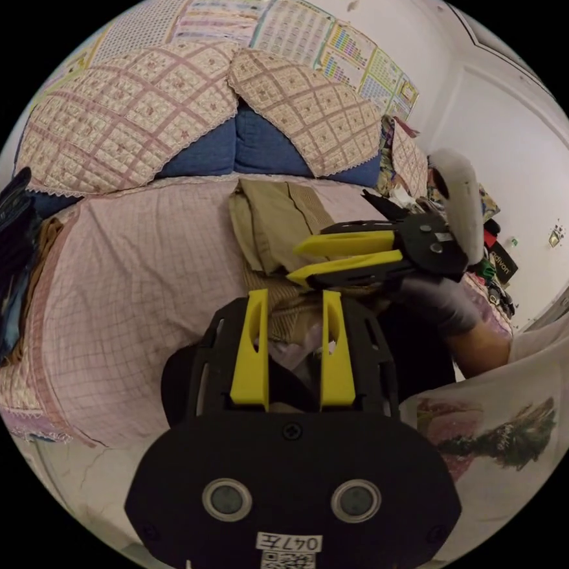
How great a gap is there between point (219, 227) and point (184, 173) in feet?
1.724

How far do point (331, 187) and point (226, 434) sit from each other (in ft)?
4.284

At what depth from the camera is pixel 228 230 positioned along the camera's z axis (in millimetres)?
538

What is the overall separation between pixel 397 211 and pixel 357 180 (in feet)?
1.398

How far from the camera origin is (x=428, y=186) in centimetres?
204.8

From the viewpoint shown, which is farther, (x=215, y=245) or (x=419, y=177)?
(x=419, y=177)

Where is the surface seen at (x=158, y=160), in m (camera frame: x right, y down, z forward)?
(-0.571, -0.558, 0.602)

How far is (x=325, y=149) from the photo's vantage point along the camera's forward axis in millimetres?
1011

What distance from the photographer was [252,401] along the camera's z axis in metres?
0.060

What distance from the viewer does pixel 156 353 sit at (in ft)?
0.912

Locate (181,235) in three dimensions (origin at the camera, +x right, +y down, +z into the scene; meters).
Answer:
(-0.292, -0.139, 0.466)

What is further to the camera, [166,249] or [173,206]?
[173,206]

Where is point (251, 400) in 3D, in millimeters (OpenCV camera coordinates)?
(-13, 44, 61)

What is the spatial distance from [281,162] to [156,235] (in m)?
0.856

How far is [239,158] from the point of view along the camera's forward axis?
2.942 ft

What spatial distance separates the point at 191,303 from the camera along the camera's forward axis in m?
0.349

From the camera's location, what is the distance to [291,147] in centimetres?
91.6

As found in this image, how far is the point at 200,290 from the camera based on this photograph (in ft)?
1.221

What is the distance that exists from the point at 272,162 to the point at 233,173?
0.235 metres

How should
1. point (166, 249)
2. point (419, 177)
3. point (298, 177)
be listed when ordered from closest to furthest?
point (166, 249) < point (298, 177) < point (419, 177)

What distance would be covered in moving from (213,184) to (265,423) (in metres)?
0.938

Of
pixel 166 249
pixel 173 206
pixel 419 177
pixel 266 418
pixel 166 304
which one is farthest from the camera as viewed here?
pixel 419 177

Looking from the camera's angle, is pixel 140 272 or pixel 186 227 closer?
pixel 140 272
